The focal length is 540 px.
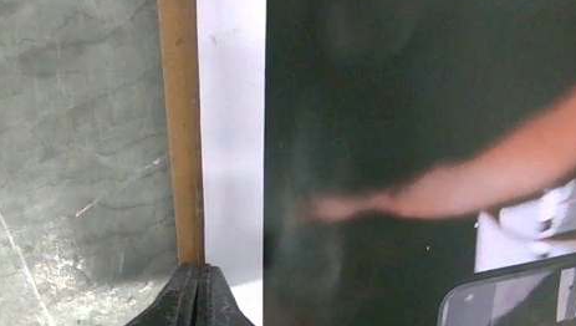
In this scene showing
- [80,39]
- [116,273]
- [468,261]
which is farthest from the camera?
[468,261]

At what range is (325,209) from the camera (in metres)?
0.152

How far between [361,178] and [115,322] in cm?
8.2

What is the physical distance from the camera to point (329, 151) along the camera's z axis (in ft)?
0.481

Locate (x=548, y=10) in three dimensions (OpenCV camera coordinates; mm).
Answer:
(66, -39, 150)

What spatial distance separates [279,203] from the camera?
14.8 centimetres

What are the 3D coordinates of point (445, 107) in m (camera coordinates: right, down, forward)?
(0.042, -0.014, 0.151)

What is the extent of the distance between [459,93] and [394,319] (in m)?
0.070

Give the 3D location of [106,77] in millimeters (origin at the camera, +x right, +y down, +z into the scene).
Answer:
(-45, -21, 130)

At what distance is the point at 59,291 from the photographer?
143 millimetres

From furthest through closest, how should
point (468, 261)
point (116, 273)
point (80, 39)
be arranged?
point (468, 261)
point (116, 273)
point (80, 39)

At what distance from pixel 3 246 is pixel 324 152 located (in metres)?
0.090

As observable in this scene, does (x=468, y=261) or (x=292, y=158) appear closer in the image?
(x=292, y=158)

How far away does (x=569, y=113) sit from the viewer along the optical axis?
0.162m

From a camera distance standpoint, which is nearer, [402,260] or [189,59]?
[189,59]

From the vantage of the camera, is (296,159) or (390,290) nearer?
(296,159)

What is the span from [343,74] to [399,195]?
0.129 feet

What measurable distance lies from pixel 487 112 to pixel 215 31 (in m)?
0.077

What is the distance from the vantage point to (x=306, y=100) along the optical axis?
14.1cm

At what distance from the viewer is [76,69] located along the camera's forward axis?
12.7 centimetres

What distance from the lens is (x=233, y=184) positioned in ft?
0.468

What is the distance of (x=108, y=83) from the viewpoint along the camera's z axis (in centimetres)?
13.0
